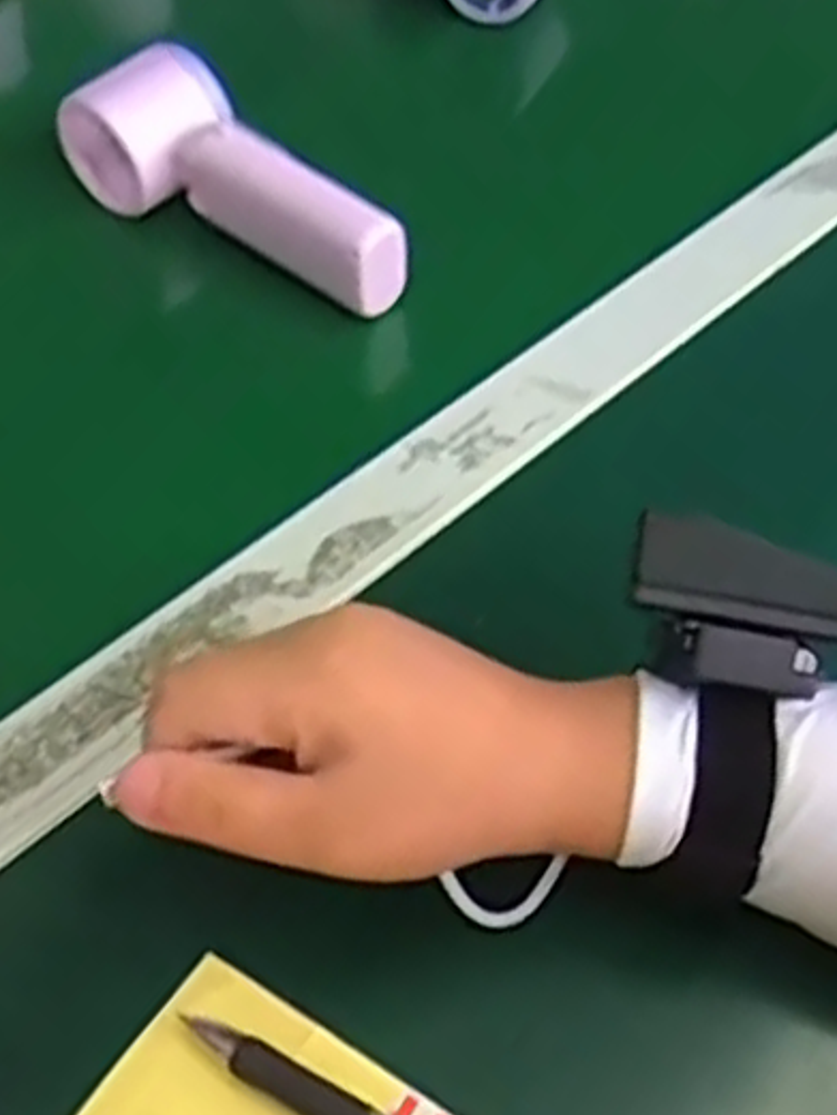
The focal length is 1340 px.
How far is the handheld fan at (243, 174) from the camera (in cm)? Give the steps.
Opposite edges: (91, 80), (379, 317)
Real size ≈ 15.3 cm
Size in pixels = √((379 - 91)² + (317 - 80)²) = 373 px
Distance = focal length · real size / size in pixels = 1340 · 15.3 / 373 = 55.0 cm
